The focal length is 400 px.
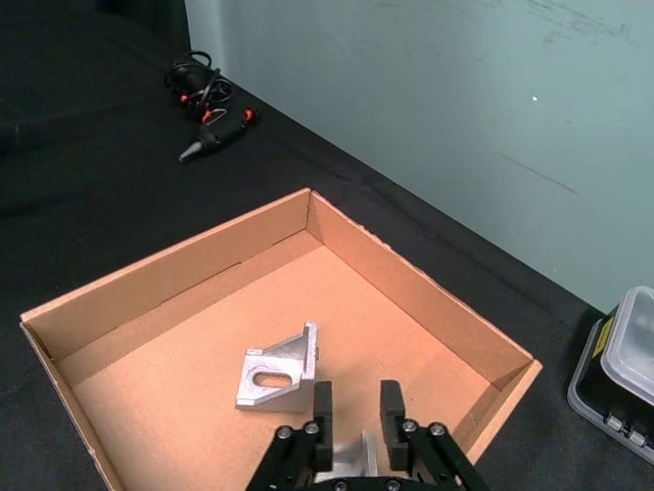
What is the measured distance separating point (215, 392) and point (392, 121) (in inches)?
24.05

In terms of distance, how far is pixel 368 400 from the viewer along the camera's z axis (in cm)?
23.8

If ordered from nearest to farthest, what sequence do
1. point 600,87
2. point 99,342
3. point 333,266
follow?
point 99,342 → point 333,266 → point 600,87

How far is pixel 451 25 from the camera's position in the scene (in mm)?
575

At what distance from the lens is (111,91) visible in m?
0.467

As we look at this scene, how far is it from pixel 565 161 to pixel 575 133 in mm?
39

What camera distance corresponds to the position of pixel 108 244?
0.299 meters

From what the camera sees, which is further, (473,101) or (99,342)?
(473,101)

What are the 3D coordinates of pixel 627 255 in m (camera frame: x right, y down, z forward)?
(0.409, 0.012, 0.540)

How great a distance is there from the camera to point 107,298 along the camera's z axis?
0.231 meters

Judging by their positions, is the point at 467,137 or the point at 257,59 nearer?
the point at 467,137

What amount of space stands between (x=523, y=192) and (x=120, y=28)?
2.199 ft

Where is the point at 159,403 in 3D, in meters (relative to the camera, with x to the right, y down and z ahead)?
(-0.091, 0.086, 0.219)

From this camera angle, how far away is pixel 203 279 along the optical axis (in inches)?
11.13

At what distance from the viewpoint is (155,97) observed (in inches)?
18.55

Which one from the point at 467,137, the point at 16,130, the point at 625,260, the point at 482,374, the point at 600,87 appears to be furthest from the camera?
the point at 467,137

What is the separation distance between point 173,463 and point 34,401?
0.085m

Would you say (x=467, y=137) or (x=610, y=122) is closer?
(x=610, y=122)

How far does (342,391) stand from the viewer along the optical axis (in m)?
0.240

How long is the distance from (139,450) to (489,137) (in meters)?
0.594

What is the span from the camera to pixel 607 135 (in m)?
0.498

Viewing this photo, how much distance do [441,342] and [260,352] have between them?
4.91 inches

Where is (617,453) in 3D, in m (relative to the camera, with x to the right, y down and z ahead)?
(0.175, 0.124, 0.240)
